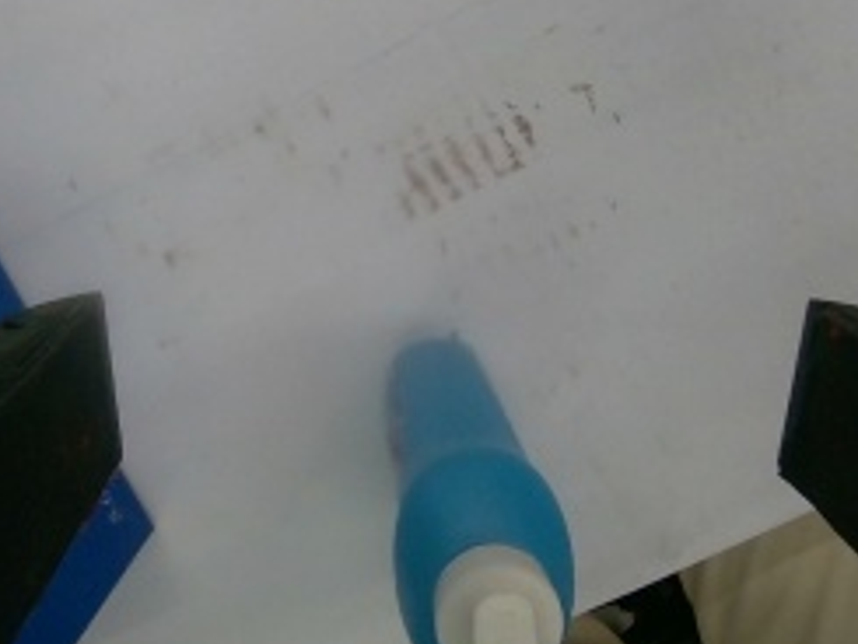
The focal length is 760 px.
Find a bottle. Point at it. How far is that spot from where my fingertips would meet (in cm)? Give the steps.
Where the fingertips would meet: pixel (436, 328), depth ≈ 11.4 cm
Bottle: pixel (478, 540), depth ≈ 20.1 cm
Forward = object depth - fingertip depth = 20.1 - 11.4 = 8.7 cm
Right of the fingertips ≈ 1.9 cm
Down from the fingertips ≈ 6.2 cm
Straight-line distance = √(forward² + right² + down²) = √(8.7² + 1.9² + 6.2²) = 10.9 cm
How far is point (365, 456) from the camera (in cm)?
38.0
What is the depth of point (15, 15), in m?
0.353
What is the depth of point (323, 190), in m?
0.364
